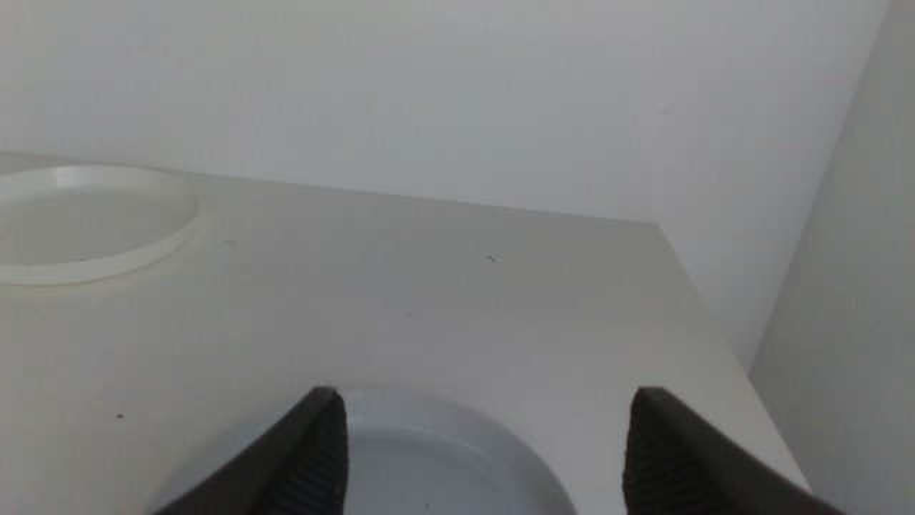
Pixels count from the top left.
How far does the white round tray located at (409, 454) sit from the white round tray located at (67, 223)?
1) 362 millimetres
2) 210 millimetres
1
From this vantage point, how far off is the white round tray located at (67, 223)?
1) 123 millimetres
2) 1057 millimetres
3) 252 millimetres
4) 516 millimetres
4
